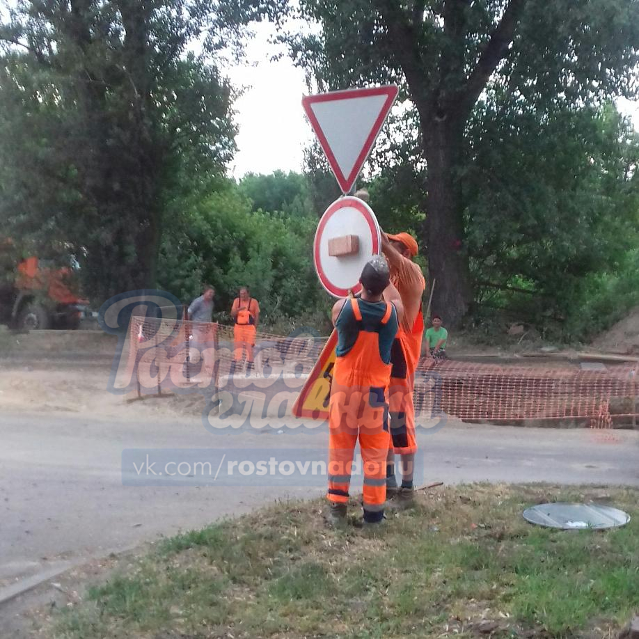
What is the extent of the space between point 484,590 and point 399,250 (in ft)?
8.14

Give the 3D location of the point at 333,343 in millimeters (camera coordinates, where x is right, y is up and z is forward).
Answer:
(94, -167, 5086)

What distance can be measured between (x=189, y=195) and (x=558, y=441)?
13.8 metres

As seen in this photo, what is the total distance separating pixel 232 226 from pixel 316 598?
24.5m

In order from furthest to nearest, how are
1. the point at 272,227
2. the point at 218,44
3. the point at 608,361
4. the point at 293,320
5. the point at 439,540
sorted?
the point at 272,227 > the point at 293,320 > the point at 218,44 > the point at 608,361 > the point at 439,540

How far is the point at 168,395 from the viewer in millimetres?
11711

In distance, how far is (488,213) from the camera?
656 inches

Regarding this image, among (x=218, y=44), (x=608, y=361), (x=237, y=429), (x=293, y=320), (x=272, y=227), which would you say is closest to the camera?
(x=237, y=429)

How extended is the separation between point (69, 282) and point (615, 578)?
57.4 ft

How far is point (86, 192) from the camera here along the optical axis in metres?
18.0

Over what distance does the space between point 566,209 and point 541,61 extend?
11.1 ft

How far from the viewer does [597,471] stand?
24.8 ft

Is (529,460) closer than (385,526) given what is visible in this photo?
No

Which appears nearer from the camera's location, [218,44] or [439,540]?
[439,540]

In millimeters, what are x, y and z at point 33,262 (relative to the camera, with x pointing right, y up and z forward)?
(-7431, 1490, 18984)

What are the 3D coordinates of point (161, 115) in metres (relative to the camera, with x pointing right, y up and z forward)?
(-3.98, 5.12, 18.39)

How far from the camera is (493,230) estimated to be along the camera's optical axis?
16.5 m

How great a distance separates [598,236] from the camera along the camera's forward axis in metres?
18.7

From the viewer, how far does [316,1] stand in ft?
52.7

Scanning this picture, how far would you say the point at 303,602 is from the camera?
3.90m

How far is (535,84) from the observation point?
53.6 ft

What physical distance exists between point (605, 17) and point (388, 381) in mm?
12164

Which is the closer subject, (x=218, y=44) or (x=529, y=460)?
(x=529, y=460)
